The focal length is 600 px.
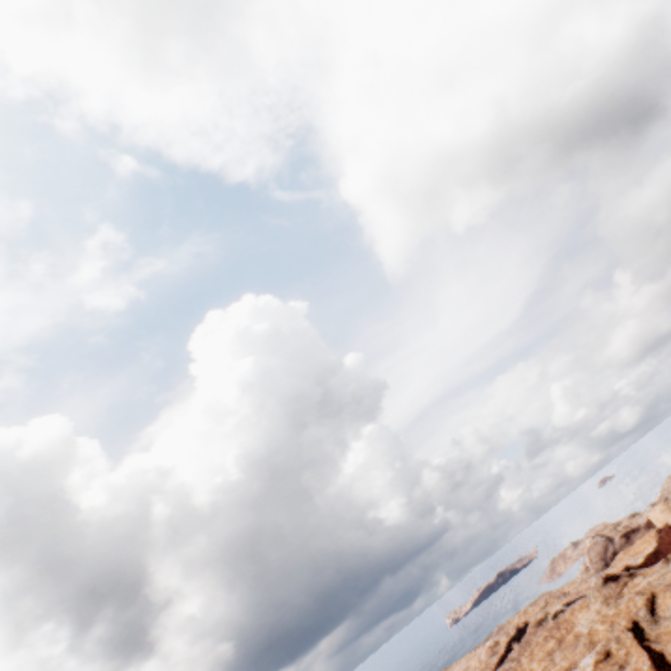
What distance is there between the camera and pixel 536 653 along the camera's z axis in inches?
2372

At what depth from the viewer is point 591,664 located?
41.9 m

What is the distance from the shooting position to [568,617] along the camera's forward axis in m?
64.4

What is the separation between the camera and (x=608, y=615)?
47678 mm
